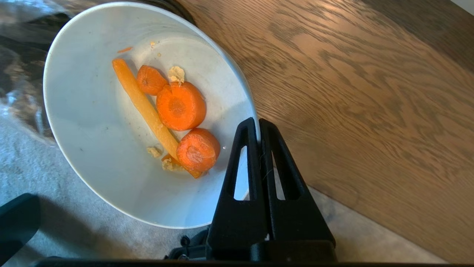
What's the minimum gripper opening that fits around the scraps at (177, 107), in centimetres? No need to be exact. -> My estimate is 3 centimetres.
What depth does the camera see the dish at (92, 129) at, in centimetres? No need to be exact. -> It's 15 centimetres away.
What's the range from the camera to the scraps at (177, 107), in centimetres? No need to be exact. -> 15 centimetres or so.
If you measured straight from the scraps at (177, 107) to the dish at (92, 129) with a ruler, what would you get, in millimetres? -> About 59 millimetres, straight-line.
